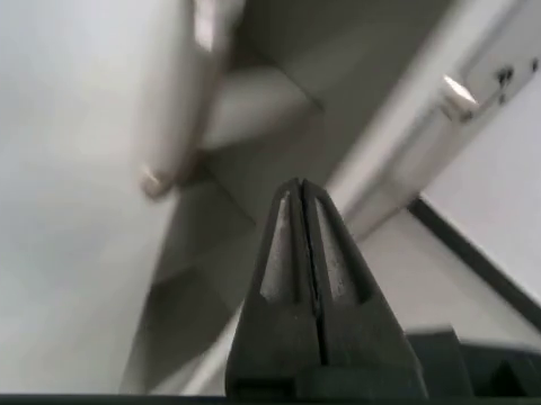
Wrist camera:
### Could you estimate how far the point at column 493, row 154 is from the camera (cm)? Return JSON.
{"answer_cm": 99.2}

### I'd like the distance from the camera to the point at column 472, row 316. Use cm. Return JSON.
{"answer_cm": 105.2}

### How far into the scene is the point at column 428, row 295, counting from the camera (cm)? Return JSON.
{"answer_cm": 105.6}

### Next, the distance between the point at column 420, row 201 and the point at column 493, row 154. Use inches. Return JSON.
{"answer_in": 10.0}

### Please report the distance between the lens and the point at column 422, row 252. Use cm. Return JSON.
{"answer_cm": 114.4}

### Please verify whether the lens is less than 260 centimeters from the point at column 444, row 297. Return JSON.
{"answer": true}

